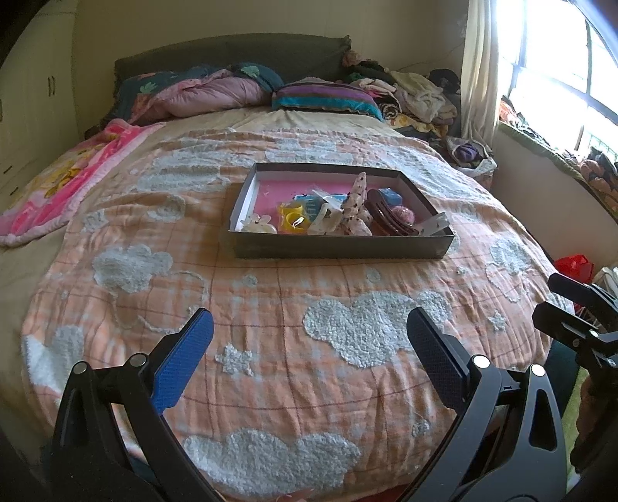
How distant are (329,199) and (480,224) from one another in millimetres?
332

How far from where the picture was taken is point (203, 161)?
51.6cm

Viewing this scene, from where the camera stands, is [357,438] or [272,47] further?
[272,47]

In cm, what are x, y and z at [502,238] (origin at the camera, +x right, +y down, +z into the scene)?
(40.5, -1.7, 37.4)

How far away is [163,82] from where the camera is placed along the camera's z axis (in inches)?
34.30

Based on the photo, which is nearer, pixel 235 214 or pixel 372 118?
pixel 235 214

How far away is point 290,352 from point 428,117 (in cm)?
188.0

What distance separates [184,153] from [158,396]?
66.0 cm

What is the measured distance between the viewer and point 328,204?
0.344 metres

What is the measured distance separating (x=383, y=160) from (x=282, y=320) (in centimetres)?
53.7

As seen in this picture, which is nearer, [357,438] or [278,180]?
[357,438]

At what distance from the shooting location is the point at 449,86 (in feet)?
4.763

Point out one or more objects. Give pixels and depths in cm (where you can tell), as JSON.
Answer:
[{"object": "pink blanket", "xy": [58, 185]}, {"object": "shallow grey box", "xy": [340, 247], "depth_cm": 28.3}, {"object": "spotted fabric bow", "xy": [357, 208], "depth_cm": 29.8}, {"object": "window", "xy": [559, 77]}]

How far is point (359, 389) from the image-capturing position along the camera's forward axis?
18.2cm

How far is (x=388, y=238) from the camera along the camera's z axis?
0.278m

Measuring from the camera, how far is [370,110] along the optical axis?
1.156m

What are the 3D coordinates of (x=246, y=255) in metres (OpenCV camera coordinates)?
(-0.075, 0.011, 0.285)

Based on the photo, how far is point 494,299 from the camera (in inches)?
10.04
